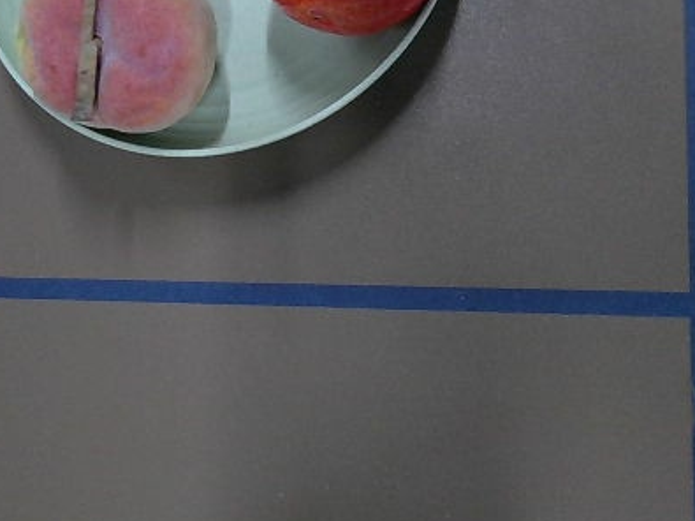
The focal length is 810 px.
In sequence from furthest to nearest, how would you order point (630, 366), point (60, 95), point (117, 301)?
point (117, 301)
point (630, 366)
point (60, 95)

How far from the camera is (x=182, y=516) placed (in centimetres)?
34.9

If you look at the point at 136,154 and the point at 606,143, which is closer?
the point at 606,143

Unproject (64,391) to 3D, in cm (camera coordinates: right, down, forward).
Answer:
(-13.0, 6.0, 36.3)

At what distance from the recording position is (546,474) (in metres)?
0.333

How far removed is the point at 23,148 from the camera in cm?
38.3

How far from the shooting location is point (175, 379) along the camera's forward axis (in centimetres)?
35.8

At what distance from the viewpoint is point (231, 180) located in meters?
0.367

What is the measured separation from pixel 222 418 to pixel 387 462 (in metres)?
0.074

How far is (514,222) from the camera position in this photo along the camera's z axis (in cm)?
34.8

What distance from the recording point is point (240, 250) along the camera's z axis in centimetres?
36.2

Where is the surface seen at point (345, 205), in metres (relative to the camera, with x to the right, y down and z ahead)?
(-0.001, -0.024, 0.358)

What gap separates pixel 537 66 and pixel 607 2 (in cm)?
4.0

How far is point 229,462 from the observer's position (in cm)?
35.0

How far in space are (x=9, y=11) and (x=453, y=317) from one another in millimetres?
247

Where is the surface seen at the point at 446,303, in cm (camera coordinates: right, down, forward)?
(4.1, 1.8, 34.7)

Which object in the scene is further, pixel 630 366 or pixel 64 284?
pixel 64 284

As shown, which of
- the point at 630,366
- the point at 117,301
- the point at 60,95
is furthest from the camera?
the point at 117,301

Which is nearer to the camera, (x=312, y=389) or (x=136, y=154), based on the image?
(x=312, y=389)

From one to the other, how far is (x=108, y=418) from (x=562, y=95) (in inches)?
9.59

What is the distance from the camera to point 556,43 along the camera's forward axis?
35.7cm

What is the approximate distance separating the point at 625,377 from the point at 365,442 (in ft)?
0.356

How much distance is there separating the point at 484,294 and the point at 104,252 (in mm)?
173
